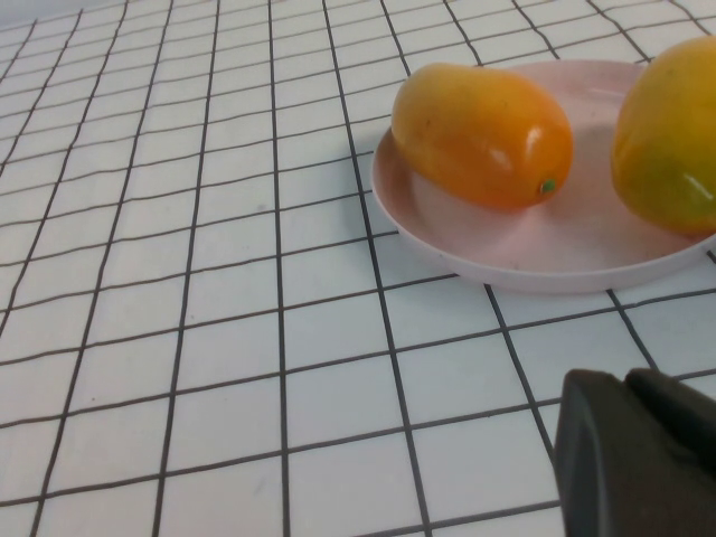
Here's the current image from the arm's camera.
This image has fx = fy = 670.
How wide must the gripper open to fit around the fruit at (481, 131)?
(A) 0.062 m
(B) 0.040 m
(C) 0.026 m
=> (A)
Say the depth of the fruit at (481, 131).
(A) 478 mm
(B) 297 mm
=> (B)
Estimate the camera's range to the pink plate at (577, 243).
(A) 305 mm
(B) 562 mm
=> (A)
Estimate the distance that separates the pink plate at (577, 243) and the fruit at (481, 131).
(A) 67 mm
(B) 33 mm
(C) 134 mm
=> (A)
